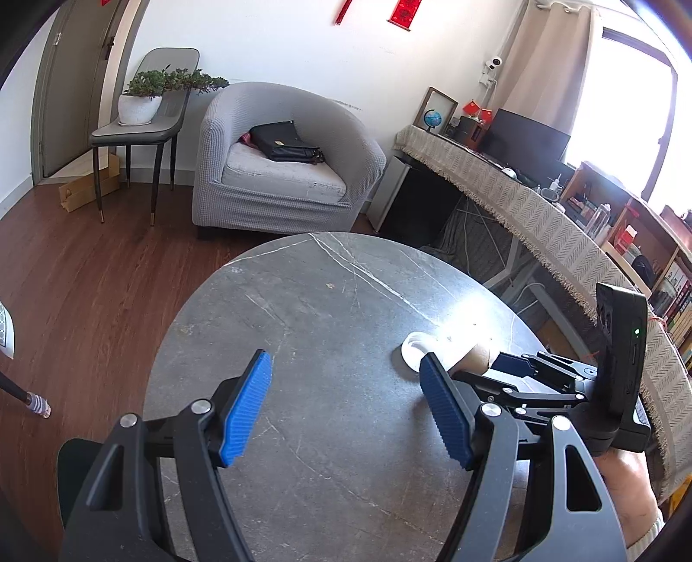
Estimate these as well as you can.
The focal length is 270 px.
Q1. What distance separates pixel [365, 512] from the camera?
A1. 0.114 metres

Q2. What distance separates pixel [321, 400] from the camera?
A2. 0.167 metres

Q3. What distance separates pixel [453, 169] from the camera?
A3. 1.117 metres

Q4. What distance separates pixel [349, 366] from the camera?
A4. 0.197 metres

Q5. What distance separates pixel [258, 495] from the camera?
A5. 0.105 metres

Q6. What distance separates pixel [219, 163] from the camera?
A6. 0.766 metres

